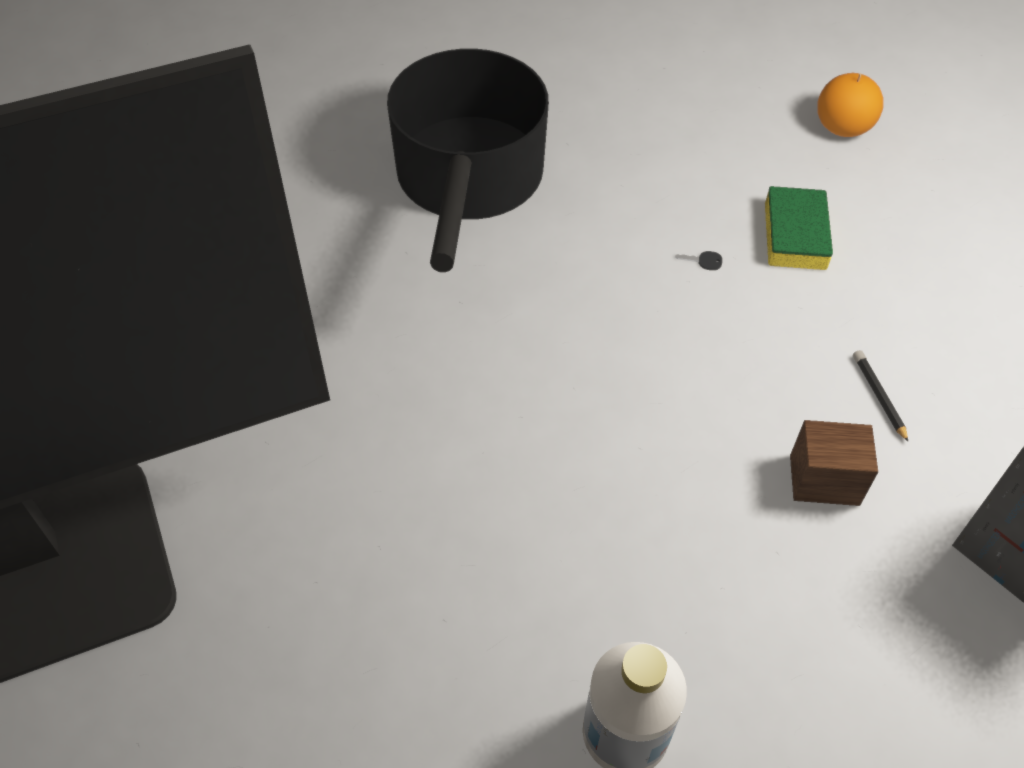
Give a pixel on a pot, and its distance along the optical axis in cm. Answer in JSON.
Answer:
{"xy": [467, 120], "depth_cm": 125.8}

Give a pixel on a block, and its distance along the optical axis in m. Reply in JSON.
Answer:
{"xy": [833, 462], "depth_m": 0.924}

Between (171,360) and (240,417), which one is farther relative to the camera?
(240,417)

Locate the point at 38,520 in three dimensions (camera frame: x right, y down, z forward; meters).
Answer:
(-0.386, 0.111, 0.885)

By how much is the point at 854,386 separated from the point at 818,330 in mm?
73

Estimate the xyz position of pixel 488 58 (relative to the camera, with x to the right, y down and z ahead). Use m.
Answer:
(-0.026, -0.358, 1.195)

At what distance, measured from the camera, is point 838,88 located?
3.969ft

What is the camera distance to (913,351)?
3.511ft

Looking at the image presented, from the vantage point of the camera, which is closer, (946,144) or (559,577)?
(559,577)

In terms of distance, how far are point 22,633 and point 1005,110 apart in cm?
118.2

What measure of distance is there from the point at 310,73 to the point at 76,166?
732 millimetres

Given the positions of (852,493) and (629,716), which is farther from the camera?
(852,493)

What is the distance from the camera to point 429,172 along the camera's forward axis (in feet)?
3.69

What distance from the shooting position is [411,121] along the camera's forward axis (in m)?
1.22

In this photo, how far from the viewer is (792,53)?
4.403ft

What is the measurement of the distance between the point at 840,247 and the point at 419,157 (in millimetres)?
453

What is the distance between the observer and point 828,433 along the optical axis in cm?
94.1

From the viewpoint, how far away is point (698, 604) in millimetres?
910

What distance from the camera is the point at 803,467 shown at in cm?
94.0
